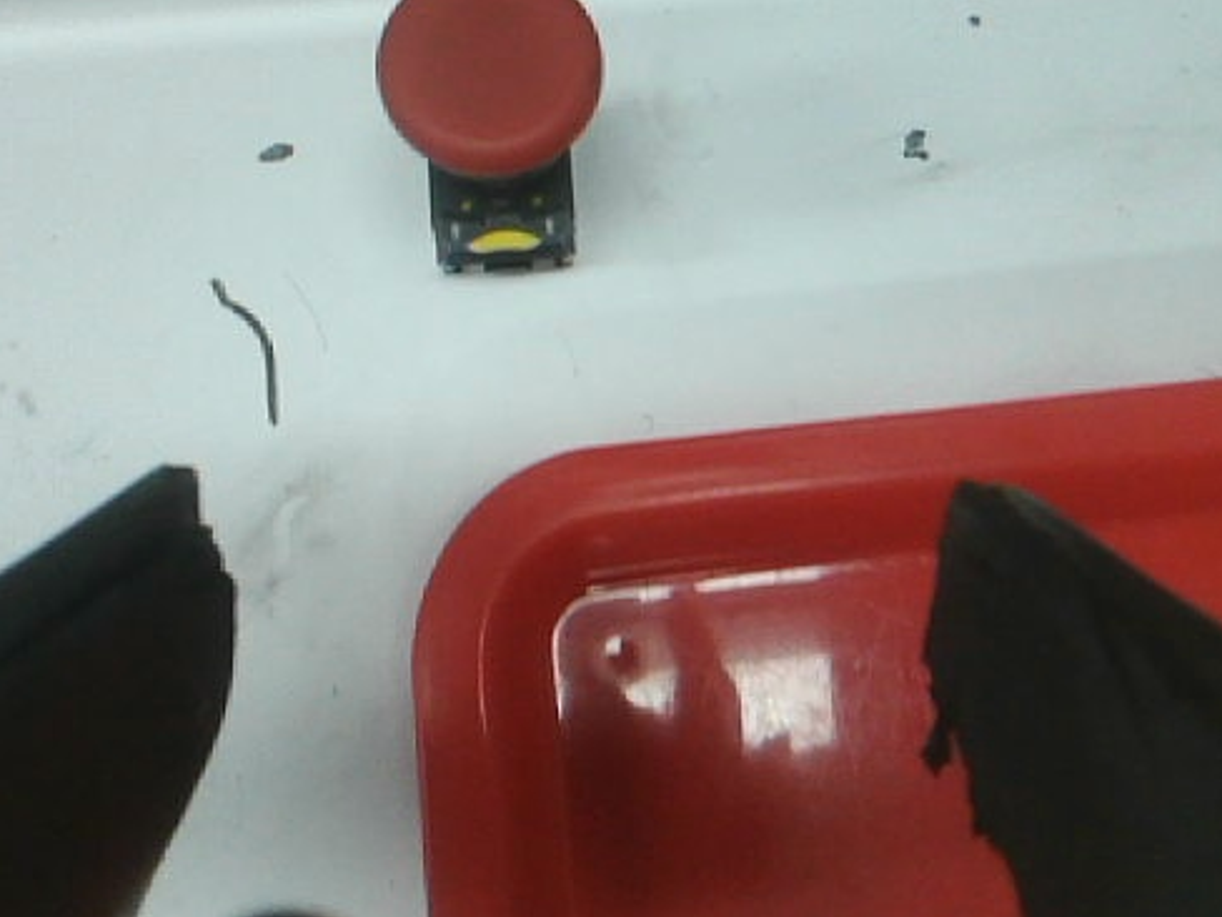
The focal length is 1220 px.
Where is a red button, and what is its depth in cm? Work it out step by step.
Position in the image: (489, 63)
Edges: (379, 68), (602, 68)
Size in pixels = 602 - 379 = 223 px
Physical size ≈ 3.8 cm
Distance = focal length × physical size / size in pixels = 1220 × 3.8 / 223 = 20.8 cm
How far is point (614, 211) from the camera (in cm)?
27.8
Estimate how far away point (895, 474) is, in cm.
23.1
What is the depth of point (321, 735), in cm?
24.4
